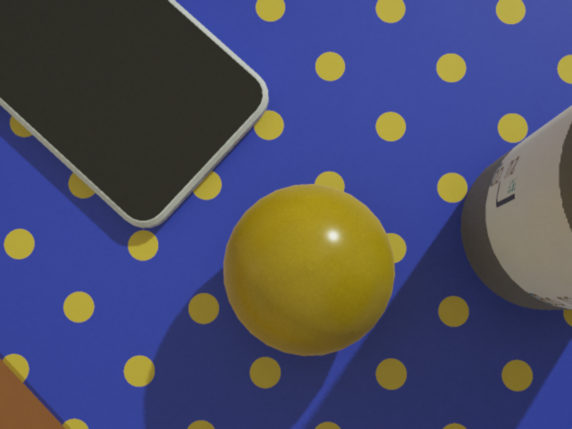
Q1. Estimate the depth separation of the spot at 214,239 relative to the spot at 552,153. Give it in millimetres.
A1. ~106 millimetres.

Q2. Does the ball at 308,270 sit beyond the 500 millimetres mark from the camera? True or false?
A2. False.

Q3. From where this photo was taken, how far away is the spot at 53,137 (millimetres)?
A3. ~313 millimetres.

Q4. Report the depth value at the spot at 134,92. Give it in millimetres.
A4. ~315 millimetres.

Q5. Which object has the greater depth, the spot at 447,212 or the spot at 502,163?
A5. The spot at 447,212.

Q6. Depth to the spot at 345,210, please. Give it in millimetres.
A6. ~270 millimetres.

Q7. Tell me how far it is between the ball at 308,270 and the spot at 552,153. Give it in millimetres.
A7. ~82 millimetres.

